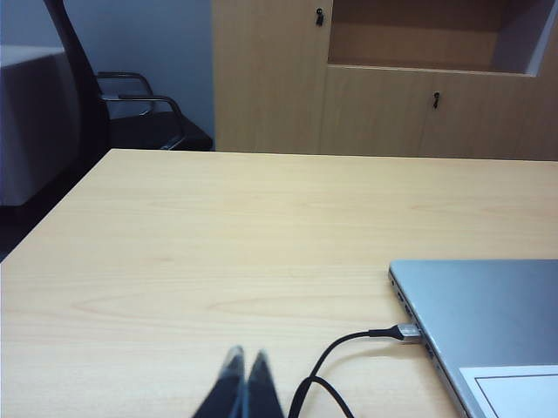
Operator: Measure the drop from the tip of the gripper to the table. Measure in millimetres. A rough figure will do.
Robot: about 159 mm
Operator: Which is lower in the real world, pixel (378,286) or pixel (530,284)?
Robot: pixel (378,286)
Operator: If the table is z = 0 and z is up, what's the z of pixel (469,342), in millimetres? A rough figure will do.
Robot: about 20 mm
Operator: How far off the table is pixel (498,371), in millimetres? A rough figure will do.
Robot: about 20 mm
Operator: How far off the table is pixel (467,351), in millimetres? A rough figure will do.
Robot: about 21 mm
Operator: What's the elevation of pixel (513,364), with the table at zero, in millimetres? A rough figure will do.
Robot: about 20 mm
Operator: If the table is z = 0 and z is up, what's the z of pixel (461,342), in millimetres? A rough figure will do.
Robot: about 20 mm
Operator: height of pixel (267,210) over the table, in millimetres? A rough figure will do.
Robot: about 0 mm
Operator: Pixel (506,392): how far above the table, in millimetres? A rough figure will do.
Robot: about 20 mm
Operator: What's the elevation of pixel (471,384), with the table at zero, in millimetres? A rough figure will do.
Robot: about 21 mm
